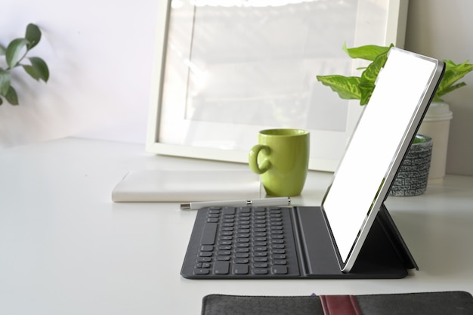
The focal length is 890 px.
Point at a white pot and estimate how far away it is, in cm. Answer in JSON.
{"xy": [437, 135], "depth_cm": 141.0}
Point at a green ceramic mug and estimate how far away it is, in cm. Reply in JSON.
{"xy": [281, 160], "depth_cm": 132.4}
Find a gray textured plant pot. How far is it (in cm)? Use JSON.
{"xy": [414, 170], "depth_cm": 133.0}
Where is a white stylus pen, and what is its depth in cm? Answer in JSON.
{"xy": [237, 203], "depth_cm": 129.0}
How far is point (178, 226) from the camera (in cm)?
121.6
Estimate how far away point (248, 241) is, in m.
1.140
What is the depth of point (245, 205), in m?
1.288
